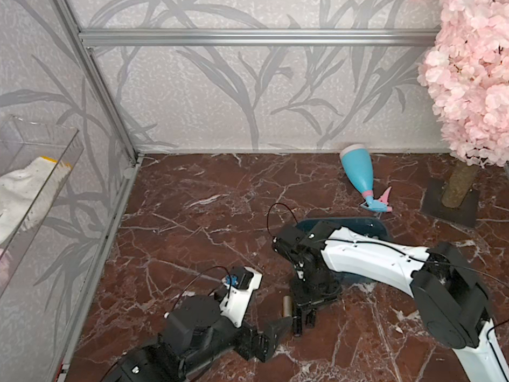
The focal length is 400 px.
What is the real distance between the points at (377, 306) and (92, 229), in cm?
76.9
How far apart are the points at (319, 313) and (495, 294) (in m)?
0.42
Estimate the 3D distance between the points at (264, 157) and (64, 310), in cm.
65.4
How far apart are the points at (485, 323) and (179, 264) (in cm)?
71.2
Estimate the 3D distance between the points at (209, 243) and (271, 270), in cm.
18.4
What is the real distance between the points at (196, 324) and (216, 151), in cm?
77.6
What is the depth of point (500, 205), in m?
1.11
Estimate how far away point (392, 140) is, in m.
1.25
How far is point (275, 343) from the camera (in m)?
0.66
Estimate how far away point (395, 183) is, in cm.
115.5
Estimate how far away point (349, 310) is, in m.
0.92
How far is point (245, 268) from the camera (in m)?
0.66
